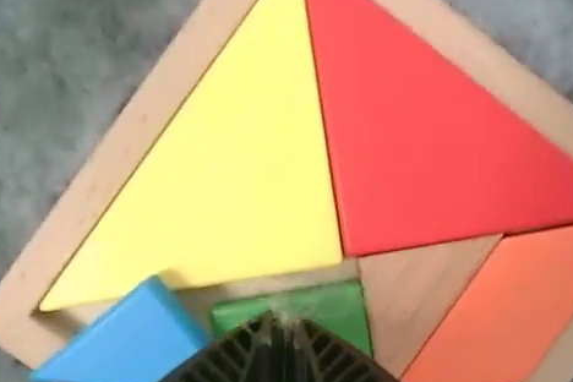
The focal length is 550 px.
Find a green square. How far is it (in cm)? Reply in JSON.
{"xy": [332, 305], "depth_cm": 12.8}
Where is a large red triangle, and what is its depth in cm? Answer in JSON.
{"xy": [435, 164], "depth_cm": 12.7}
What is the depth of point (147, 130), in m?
0.125
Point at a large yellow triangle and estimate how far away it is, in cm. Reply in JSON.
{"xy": [229, 198], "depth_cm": 12.6}
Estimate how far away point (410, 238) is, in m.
0.128
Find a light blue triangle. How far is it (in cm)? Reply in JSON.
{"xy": [127, 350], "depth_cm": 12.2}
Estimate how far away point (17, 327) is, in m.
0.127
